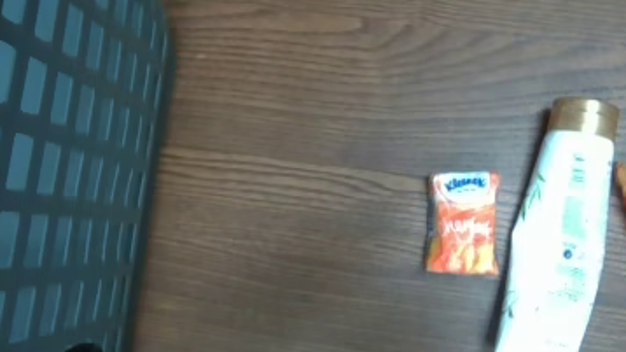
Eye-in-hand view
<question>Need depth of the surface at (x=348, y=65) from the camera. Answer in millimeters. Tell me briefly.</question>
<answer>About 457 mm from the camera.</answer>
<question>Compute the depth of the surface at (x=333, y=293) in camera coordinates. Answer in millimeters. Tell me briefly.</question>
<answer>It's roughly 436 mm from the lens.</answer>
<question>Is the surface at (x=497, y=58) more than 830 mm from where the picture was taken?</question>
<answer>no</answer>
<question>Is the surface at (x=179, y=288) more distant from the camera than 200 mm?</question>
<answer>yes</answer>
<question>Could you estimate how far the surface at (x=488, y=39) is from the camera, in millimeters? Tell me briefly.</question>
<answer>Close to 437 mm.</answer>
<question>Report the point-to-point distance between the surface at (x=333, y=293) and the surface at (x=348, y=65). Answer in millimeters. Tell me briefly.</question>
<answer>It comes to 179 mm.</answer>
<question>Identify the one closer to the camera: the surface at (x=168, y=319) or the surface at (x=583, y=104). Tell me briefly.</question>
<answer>The surface at (x=583, y=104) is nearer.</answer>
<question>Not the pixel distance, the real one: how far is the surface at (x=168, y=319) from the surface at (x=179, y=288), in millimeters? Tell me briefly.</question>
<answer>They're about 25 mm apart.</answer>
